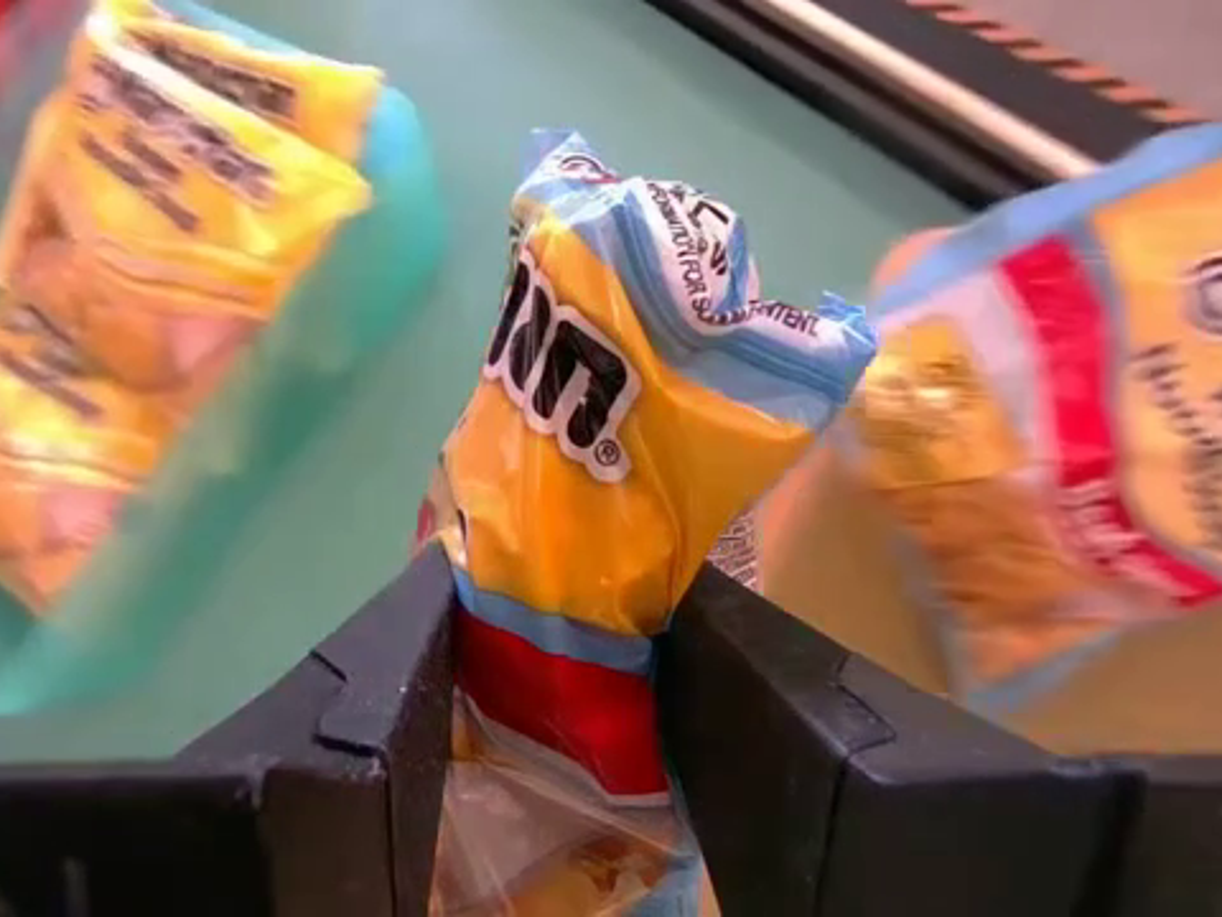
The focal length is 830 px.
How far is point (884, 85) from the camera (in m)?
0.320
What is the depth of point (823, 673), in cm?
7.1
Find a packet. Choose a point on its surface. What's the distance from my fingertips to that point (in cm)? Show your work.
Where the fingertips would meet: at (577, 601), depth ≈ 10.9 cm
Packet: at (1078, 454), depth ≈ 20.5 cm
Forward = object depth − fingertip depth = 20.5 − 10.9 = 9.6 cm
Right of the fingertips ≈ 13.5 cm
Down from the fingertips ≈ -2.0 cm
Total distance = √(forward² + right² + down²) = √(9.6² + 13.5² + (-2.0)²) = 16.7 cm
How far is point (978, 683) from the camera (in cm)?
24.2
